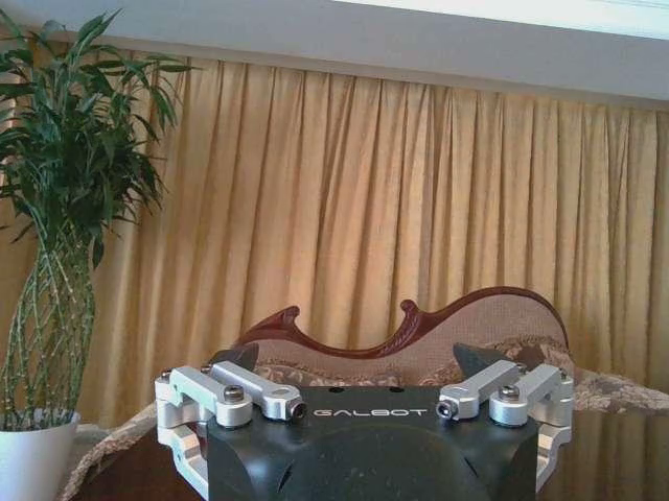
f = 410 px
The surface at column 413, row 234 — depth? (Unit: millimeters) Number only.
2538
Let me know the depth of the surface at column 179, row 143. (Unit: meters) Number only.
2.519
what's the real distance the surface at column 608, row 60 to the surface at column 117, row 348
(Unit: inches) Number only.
121.7
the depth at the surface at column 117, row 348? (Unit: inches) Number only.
93.7
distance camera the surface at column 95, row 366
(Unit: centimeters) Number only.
238.0
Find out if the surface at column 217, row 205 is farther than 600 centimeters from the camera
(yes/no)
No
